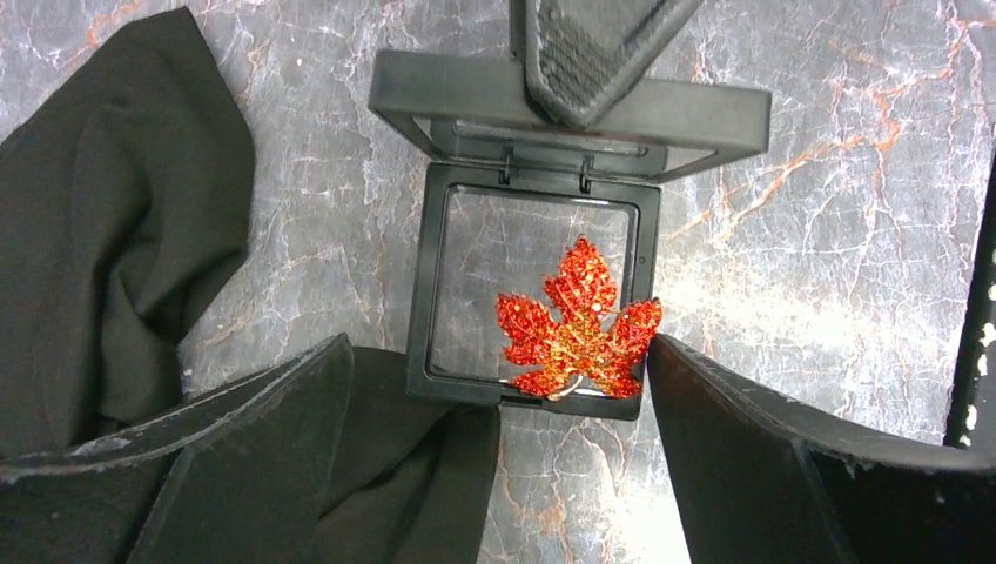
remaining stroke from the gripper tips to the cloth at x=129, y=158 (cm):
9
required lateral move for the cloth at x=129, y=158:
left
